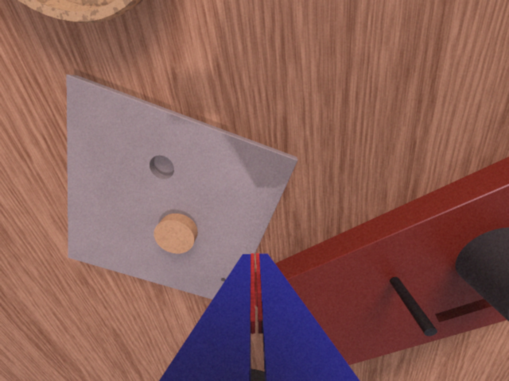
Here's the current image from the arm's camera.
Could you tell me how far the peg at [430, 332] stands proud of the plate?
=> 3.6 centimetres
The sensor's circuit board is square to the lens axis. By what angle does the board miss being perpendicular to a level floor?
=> 66 deg
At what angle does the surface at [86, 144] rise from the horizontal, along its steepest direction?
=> 0 deg
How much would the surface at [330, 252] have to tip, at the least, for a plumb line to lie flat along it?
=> 0 deg
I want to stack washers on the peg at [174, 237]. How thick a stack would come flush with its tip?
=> 0.9 centimetres
